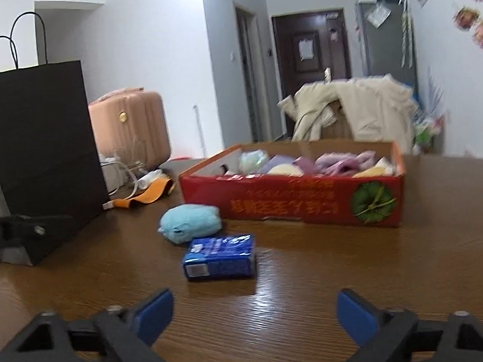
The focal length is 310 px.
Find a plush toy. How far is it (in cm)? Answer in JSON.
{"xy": [190, 223], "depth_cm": 38.9}
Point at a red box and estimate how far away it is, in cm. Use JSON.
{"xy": [296, 198], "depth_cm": 39.5}
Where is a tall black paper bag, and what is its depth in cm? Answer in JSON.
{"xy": [39, 143], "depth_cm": 40.7}
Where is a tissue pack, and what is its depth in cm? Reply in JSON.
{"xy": [220, 258], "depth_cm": 30.7}
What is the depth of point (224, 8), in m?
2.79
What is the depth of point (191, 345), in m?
0.23
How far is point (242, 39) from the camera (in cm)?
346.7
